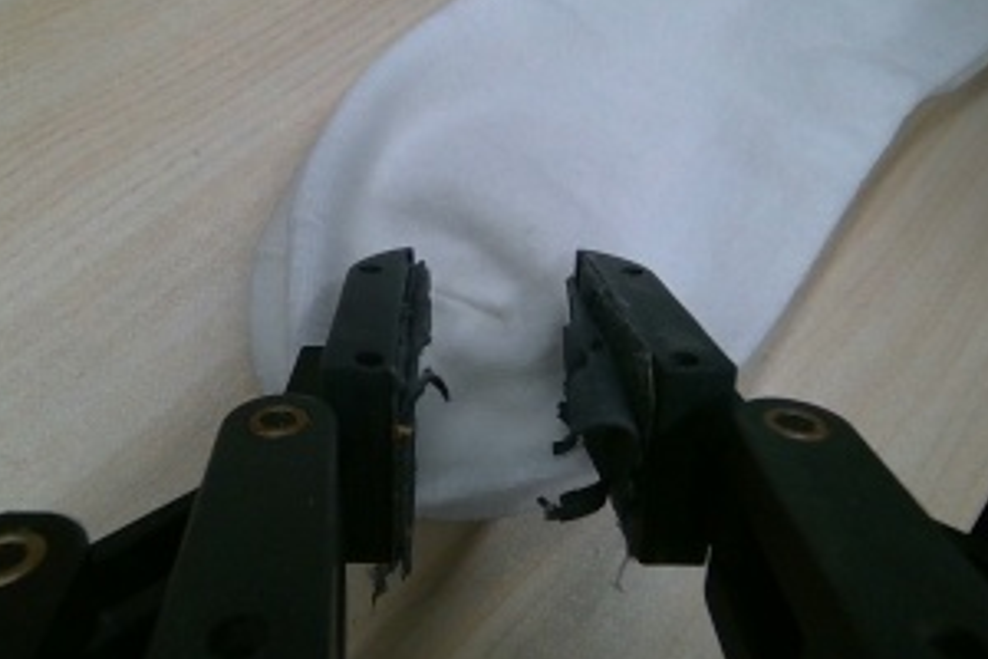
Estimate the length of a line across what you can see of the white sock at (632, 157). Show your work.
Actual size ≈ 7.9 cm
Edges: (448, 7), (793, 288)
Size in pixels = √((793 - 448)² + (288 - 7)²) = 445 px
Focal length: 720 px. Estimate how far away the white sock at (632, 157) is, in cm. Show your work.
Depth = focal length × actual size / size in pixels = 720 × 7.9 / 445 = 12.8 cm
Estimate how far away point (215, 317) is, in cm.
11.8
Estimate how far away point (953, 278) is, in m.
0.142
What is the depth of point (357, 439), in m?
0.070
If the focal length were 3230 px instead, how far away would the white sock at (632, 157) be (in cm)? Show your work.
Depth = focal length × actual size / size in pixels = 3230 × 7.9 / 445 = 57.3 cm
